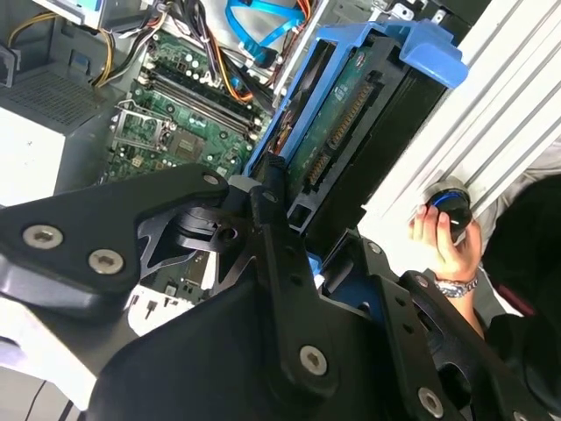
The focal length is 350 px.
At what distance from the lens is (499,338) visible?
0.696 meters

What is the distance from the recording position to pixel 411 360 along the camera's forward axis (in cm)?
7.5

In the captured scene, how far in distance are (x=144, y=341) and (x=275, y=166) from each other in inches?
4.00

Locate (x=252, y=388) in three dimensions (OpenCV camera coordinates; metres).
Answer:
(-0.005, 0.032, 0.061)

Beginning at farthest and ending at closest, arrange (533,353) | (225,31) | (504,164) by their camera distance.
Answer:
1. (533,353)
2. (504,164)
3. (225,31)

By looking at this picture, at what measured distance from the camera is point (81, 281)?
62mm

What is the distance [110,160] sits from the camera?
1.600 feet

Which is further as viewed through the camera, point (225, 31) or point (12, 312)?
point (225, 31)

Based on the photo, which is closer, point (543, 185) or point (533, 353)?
point (533, 353)

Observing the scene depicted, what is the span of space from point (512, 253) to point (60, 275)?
939 millimetres

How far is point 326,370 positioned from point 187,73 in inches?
16.35

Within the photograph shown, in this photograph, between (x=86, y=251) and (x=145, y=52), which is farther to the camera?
(x=145, y=52)

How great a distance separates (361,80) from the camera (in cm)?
11.5

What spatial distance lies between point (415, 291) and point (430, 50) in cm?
7.5

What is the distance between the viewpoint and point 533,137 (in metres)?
0.479

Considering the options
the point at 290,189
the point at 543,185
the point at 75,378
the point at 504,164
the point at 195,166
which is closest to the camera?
the point at 75,378

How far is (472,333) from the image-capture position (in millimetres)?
102

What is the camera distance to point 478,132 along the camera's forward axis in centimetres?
47.9

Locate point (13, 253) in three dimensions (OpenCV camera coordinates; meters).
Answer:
(-0.047, 0.008, 0.060)

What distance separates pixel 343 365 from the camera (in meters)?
0.073

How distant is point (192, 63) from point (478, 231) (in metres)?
0.469

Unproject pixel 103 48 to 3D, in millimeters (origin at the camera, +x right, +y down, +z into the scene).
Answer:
(-212, -195, 418)

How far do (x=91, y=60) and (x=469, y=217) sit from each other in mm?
543
